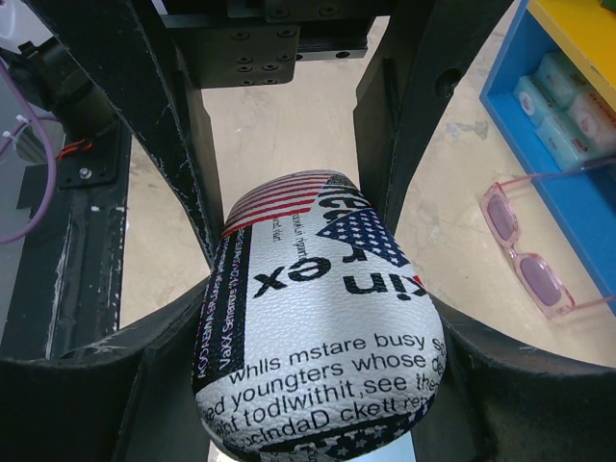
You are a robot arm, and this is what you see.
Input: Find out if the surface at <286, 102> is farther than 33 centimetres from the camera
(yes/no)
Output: Yes.
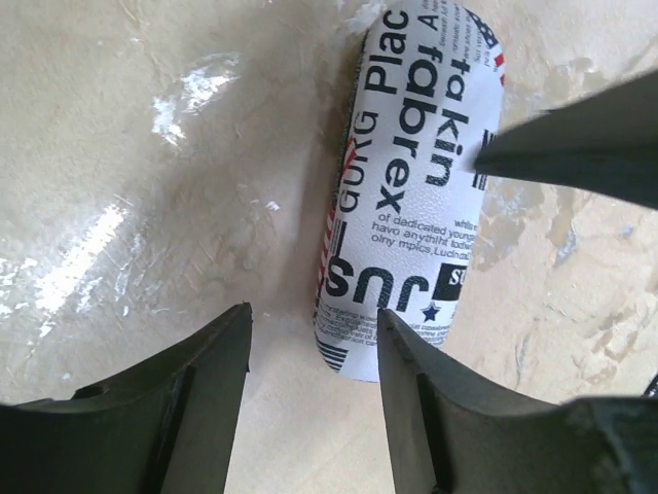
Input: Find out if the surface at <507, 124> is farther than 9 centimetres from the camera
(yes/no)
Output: Yes.
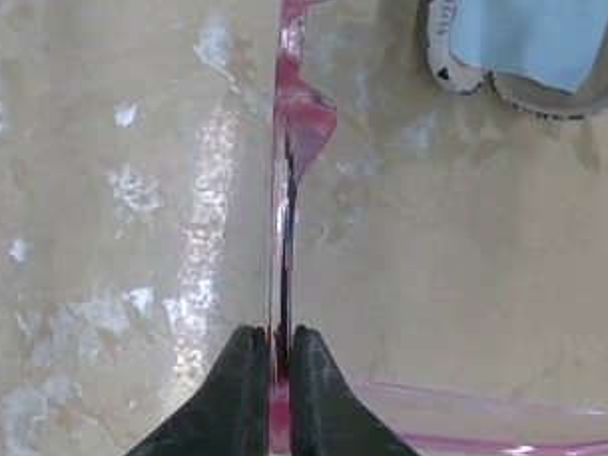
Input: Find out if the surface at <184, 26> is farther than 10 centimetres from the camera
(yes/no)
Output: Yes.
